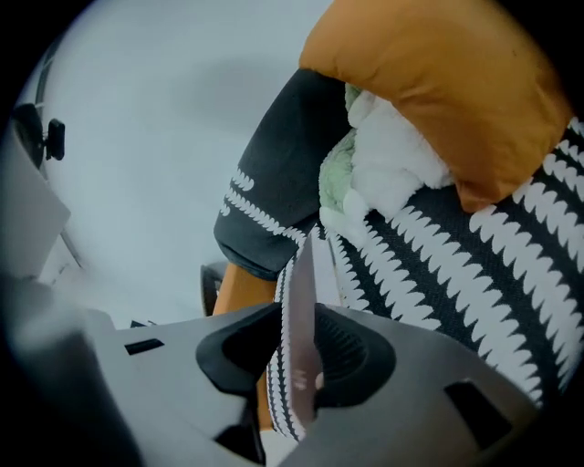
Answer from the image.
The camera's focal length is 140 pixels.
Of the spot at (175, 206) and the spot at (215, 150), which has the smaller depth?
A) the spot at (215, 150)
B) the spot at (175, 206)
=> A)
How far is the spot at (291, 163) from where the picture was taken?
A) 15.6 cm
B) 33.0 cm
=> B)
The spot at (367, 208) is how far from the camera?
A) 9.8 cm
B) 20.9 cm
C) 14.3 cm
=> B)
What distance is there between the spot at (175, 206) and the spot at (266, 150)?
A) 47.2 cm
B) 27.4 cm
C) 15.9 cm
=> A)
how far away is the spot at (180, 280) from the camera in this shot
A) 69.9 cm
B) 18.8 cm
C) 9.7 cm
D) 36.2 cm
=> A)
